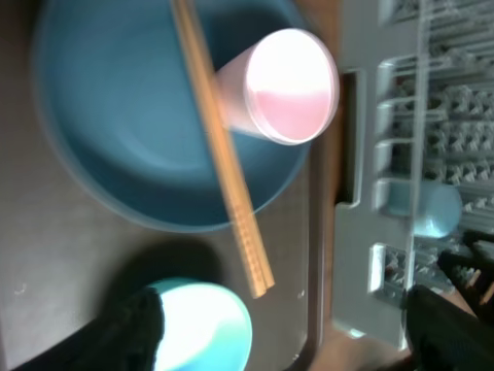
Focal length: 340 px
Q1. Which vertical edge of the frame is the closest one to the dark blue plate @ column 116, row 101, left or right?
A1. left

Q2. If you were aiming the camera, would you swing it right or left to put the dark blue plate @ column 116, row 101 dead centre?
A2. left

